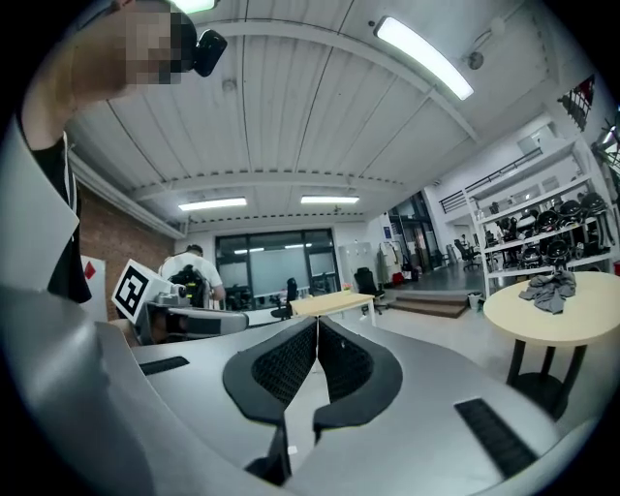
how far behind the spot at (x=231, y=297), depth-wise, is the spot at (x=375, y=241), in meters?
1.26
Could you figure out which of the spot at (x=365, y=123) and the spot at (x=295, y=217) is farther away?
spot at (x=295, y=217)
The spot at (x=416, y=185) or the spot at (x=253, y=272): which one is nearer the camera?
spot at (x=416, y=185)
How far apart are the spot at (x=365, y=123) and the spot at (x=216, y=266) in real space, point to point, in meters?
4.46
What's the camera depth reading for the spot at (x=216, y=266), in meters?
3.51
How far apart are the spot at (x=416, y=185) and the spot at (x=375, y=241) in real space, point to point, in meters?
2.35
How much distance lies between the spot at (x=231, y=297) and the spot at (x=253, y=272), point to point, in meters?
0.94
